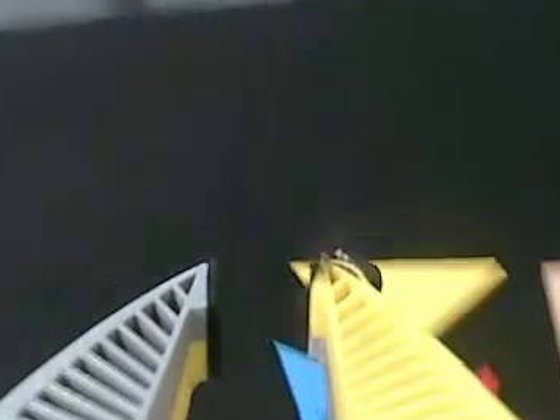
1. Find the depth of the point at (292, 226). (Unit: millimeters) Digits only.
378
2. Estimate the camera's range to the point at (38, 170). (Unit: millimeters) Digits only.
443
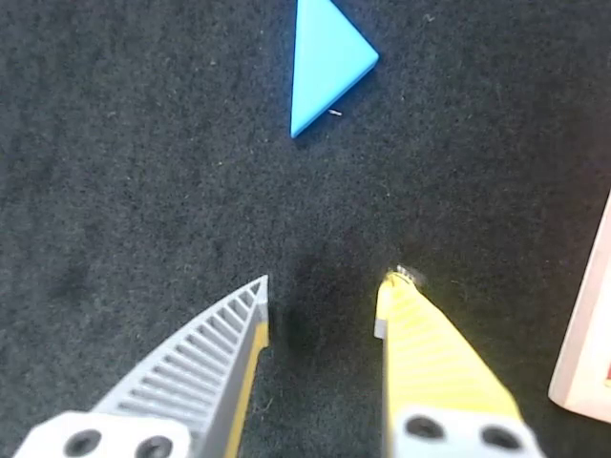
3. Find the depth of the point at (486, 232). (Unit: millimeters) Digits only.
137
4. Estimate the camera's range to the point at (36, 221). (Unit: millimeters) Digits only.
141
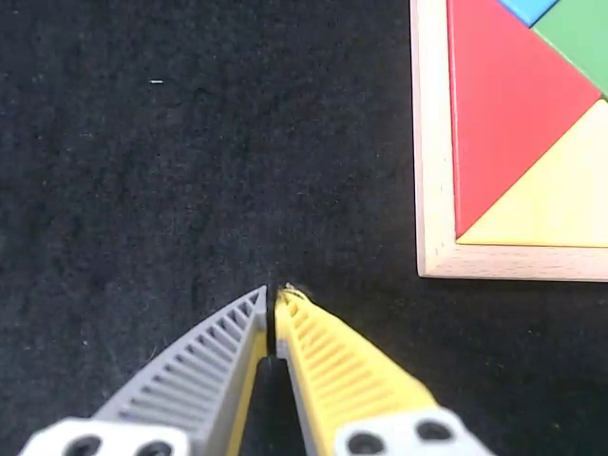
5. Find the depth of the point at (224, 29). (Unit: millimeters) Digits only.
152
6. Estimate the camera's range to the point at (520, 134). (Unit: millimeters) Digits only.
140
